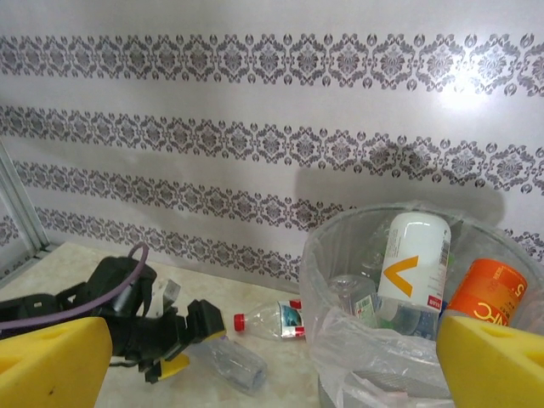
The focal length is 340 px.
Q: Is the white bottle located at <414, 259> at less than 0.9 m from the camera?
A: Yes
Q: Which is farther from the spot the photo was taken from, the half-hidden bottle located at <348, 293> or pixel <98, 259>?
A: Pixel <98, 259>
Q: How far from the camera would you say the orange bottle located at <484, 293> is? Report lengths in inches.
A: 13.9 in
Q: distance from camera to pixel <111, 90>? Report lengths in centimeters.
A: 62.1 cm
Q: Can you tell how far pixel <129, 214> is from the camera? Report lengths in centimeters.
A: 77.9 cm
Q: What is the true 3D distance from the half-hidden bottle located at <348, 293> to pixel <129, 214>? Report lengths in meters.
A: 0.583 m
